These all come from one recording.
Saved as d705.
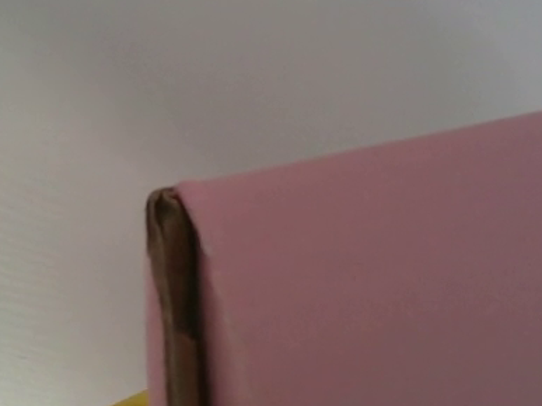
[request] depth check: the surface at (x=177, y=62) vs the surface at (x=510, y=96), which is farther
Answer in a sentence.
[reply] Between the surface at (x=177, y=62) and the surface at (x=510, y=96), the one lying at greater depth is the surface at (x=510, y=96).
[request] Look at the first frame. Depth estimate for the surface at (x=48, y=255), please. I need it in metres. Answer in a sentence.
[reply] The depth of the surface at (x=48, y=255) is 0.204 m.
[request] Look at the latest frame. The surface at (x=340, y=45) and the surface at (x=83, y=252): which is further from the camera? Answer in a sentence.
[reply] Between the surface at (x=340, y=45) and the surface at (x=83, y=252), the one lying at greater depth is the surface at (x=340, y=45).
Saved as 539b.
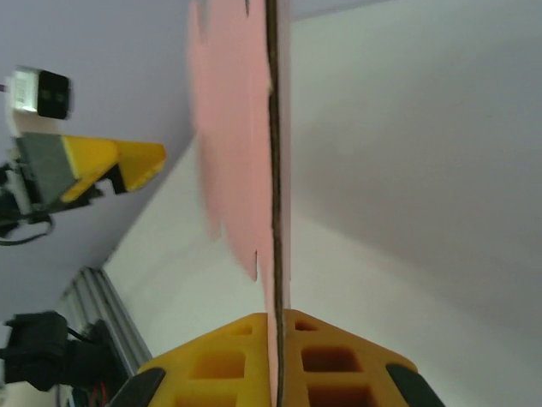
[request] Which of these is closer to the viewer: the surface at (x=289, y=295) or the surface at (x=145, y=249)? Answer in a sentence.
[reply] Between the surface at (x=289, y=295) and the surface at (x=145, y=249), the lens is nearest to the surface at (x=289, y=295).
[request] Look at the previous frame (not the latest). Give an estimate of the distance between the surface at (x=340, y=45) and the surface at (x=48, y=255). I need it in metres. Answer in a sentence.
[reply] The direct distance between the surface at (x=340, y=45) and the surface at (x=48, y=255) works out to 0.160 m.
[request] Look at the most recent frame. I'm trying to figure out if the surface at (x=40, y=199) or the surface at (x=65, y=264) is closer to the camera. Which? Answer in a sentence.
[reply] Out of the surface at (x=40, y=199) and the surface at (x=65, y=264), closest to the camera is the surface at (x=40, y=199).
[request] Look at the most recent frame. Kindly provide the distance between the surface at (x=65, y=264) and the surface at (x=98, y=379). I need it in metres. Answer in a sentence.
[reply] The Euclidean distance from the surface at (x=65, y=264) to the surface at (x=98, y=379) measures 0.326 m.
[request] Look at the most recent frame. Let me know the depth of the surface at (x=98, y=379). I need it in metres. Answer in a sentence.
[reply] The image puts the surface at (x=98, y=379) at a depth of 0.502 m.
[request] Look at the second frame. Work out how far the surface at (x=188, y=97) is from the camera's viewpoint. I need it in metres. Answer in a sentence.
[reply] The surface at (x=188, y=97) appears at a camera distance of 0.739 m.
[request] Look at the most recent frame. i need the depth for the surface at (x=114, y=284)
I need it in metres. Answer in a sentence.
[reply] From where the picture was taken, the surface at (x=114, y=284) is about 0.658 m away.
